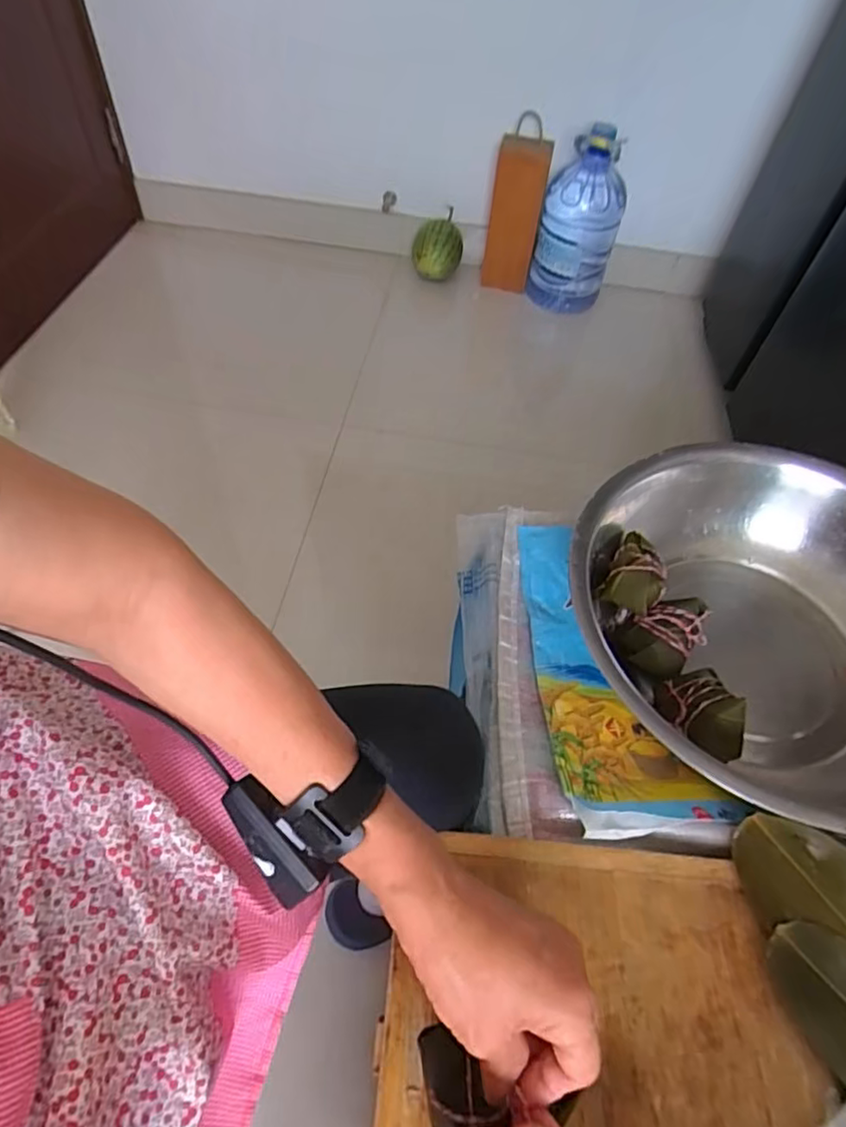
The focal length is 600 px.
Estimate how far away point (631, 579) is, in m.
0.587
